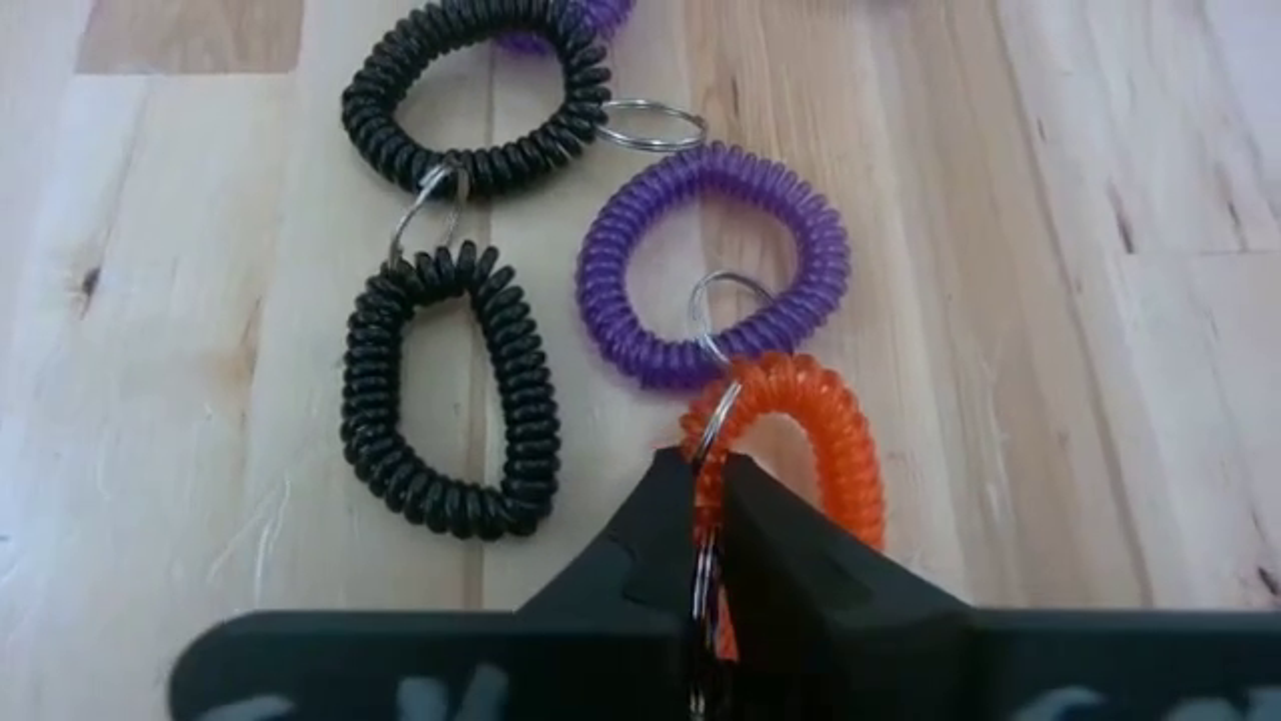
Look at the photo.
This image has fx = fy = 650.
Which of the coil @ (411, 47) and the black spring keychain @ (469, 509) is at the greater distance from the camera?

The coil is deeper.

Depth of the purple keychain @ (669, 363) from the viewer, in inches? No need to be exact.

The camera is 5 inches from the purple keychain @ (669, 363).

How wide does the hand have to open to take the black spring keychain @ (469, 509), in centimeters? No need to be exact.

Best guess: 4 centimeters.

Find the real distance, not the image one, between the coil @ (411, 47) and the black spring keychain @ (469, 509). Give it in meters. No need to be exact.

Looks like 0.10 meters.

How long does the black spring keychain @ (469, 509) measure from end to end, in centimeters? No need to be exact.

It's about 7 centimeters long.

